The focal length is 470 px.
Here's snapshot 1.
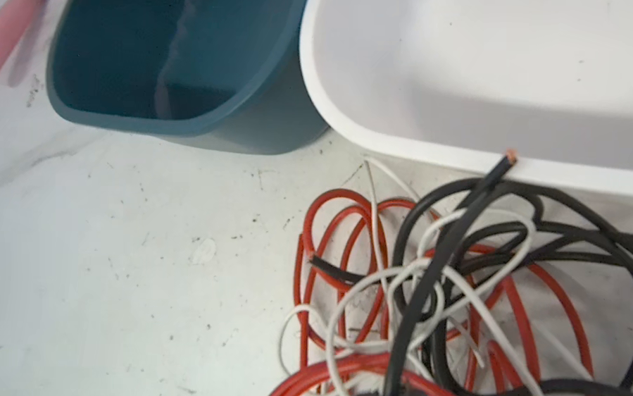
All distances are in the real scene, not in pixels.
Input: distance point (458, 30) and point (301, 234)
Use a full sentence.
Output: As the crow flies, point (458, 30) to point (301, 234) is 11.4 centimeters.
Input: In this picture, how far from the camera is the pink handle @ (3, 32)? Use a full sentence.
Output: The distance from the camera to the pink handle @ (3, 32) is 40.8 centimeters.
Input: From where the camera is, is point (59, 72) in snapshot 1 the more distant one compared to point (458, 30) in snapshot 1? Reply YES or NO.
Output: YES
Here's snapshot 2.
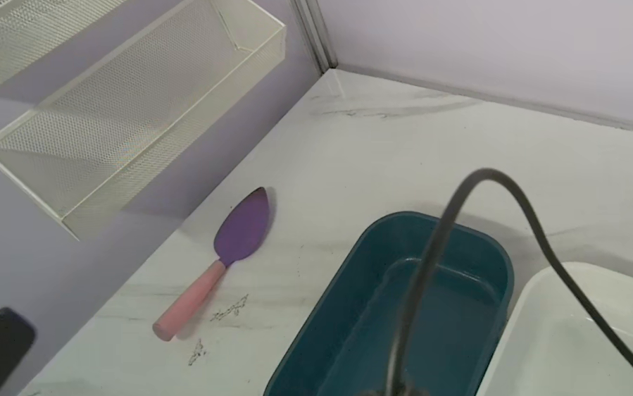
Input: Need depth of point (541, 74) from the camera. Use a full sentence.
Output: In this image, the depth of point (541, 74) is roughly 59.9 centimeters.
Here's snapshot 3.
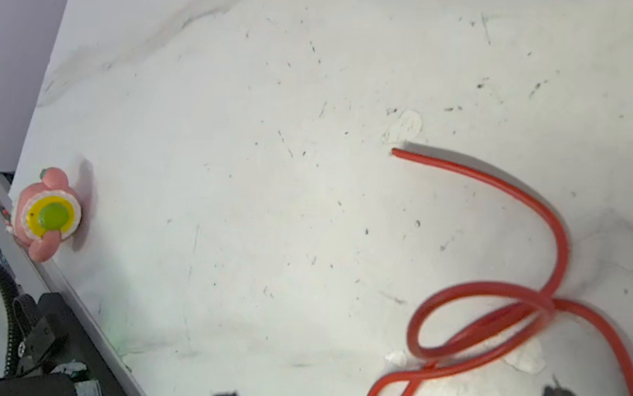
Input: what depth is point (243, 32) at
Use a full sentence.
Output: From the look of it, point (243, 32) is 26.3 centimeters from the camera.
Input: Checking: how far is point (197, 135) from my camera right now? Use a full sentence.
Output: The estimated depth of point (197, 135) from the camera is 28.2 centimeters.
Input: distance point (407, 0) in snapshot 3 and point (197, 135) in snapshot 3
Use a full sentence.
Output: Taking depth into account, point (407, 0) in snapshot 3 and point (197, 135) in snapshot 3 are 14.7 centimeters apart.
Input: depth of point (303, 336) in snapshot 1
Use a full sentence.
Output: From the lens, point (303, 336) in snapshot 1 is about 20.8 centimeters away.
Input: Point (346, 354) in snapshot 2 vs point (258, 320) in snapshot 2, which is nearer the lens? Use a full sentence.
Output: Between point (346, 354) in snapshot 2 and point (258, 320) in snapshot 2, the one that comes first in depth is point (346, 354) in snapshot 2.
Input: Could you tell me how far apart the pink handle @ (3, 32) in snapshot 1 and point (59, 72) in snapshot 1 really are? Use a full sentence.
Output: The segment joining the pink handle @ (3, 32) in snapshot 1 and point (59, 72) in snapshot 1 has a length of 19.9 centimeters.
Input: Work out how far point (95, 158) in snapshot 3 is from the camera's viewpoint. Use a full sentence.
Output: Seen from the camera, point (95, 158) in snapshot 3 lies at a depth of 37.0 centimeters.
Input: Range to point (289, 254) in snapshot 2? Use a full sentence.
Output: Point (289, 254) in snapshot 2 has a depth from the camera of 61.1 centimeters.
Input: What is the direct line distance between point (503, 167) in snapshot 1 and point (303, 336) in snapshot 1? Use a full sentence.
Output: A string stretched from point (503, 167) in snapshot 1 to point (303, 336) in snapshot 1 would measure 12.1 centimeters.
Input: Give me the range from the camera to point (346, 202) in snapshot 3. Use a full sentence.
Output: Point (346, 202) in snapshot 3 is at a depth of 19.9 centimeters.
